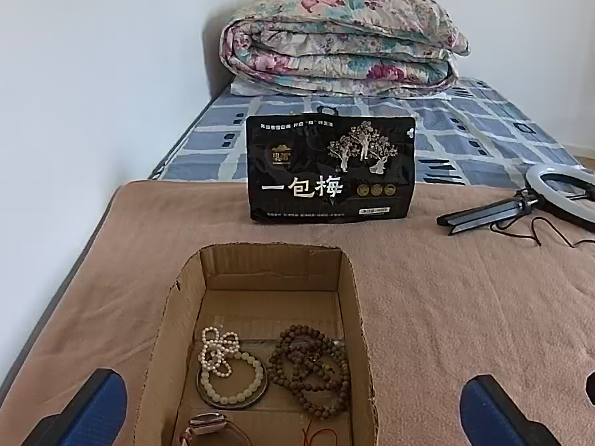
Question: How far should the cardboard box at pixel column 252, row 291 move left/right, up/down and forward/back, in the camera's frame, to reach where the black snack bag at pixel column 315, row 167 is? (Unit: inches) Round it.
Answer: right by 3 in; up by 6 in; forward by 3 in

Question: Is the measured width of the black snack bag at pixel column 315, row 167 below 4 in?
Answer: no

